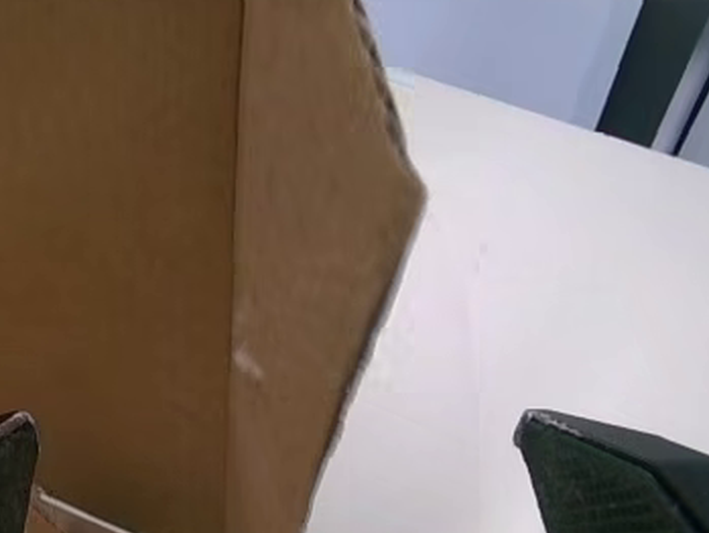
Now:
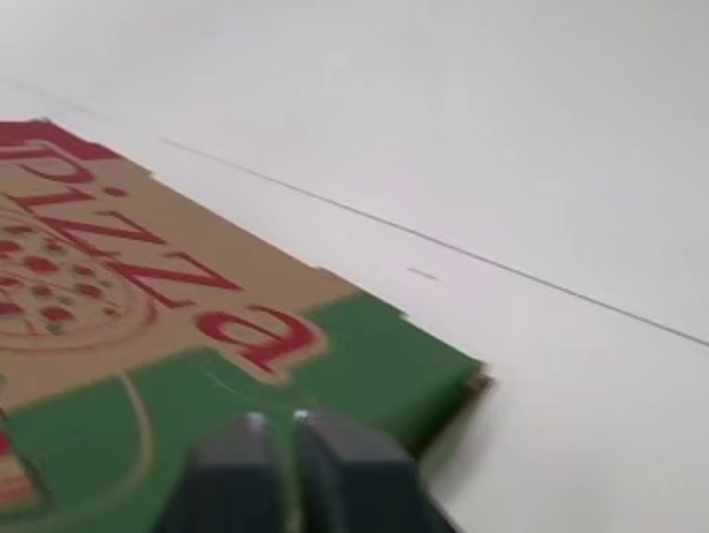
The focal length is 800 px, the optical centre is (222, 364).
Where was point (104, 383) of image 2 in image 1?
out of view
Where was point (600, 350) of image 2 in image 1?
out of view
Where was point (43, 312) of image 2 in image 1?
out of view
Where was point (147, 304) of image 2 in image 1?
out of view
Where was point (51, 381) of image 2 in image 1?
out of view
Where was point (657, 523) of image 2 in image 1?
out of view
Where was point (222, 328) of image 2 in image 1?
out of view
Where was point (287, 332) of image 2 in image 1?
out of view
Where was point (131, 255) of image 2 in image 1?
out of view
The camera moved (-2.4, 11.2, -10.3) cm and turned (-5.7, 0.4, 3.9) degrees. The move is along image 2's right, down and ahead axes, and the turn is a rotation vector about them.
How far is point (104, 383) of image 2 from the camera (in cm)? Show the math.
Same point in image 1: out of view, so can't triangulate
Estimated depth ~ 18.3 cm
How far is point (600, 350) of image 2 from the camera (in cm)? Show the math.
Same point in image 1: out of view, so can't triangulate
Estimated depth ~ 30.2 cm
